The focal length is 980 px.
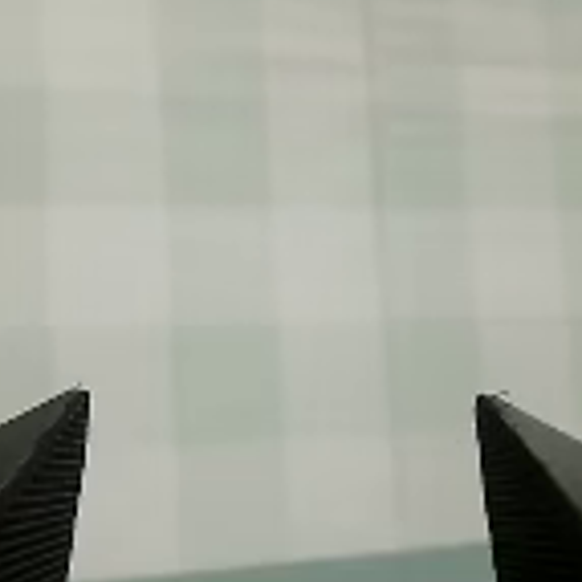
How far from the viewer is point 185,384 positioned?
1.068 feet

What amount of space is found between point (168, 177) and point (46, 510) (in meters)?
0.233

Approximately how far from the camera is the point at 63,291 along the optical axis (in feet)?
1.036

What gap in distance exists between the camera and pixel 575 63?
0.383m

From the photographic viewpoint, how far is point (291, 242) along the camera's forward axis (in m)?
0.341

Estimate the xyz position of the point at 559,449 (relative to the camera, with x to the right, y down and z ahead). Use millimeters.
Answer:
(28, 17, 102)

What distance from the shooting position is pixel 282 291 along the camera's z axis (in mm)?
338

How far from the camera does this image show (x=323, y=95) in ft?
1.146

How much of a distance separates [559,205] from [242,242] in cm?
12.7

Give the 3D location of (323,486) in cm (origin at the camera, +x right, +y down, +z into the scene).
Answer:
(1.1, 6.7, 33.7)

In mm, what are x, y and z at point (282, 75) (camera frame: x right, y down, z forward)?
(-3, -76, 345)

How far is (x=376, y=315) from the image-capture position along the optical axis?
34.9 centimetres

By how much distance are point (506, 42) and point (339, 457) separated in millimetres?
171

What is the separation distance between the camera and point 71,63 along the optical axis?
323 mm

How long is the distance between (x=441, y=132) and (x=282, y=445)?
129 mm

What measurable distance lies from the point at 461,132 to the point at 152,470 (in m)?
0.167

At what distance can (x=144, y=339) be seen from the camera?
0.323 metres

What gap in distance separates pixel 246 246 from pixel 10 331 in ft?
0.272
